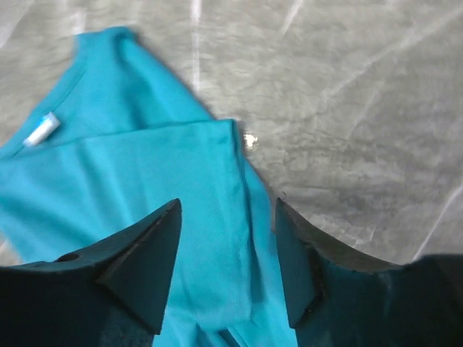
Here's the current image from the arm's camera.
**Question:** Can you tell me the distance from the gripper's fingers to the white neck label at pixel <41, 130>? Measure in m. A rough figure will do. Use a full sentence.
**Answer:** Measured at the fingertips, my distance to the white neck label at pixel <41, 130> is 0.19 m.

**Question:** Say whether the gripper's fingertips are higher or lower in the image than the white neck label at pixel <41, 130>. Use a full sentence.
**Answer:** The gripper's fingertips are lower in the image.

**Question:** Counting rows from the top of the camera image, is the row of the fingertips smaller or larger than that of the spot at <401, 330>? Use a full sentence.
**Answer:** The row number is smaller for the fingertips.

